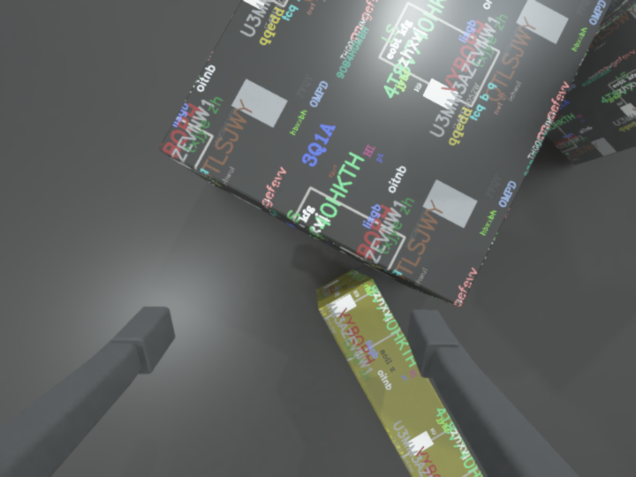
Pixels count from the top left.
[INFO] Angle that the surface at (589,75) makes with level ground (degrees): 90
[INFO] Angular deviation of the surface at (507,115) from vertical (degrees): 90
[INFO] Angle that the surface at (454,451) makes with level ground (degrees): 0
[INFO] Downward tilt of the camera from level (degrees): 88
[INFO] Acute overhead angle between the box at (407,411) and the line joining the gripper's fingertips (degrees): 60
